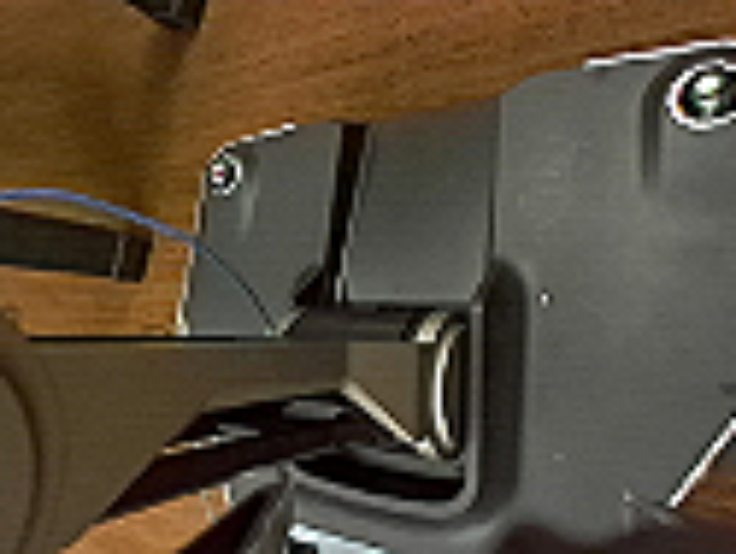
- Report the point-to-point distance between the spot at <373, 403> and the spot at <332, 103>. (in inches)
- approx. 25.6 in
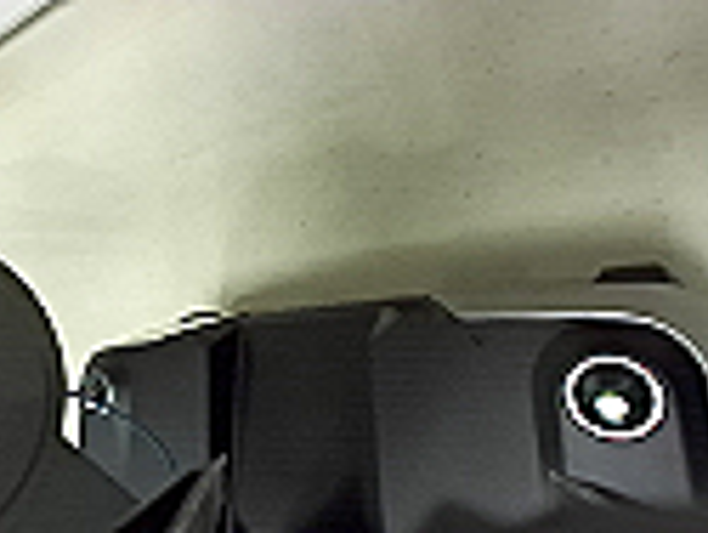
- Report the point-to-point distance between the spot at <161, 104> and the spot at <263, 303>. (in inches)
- approx. 17.1 in
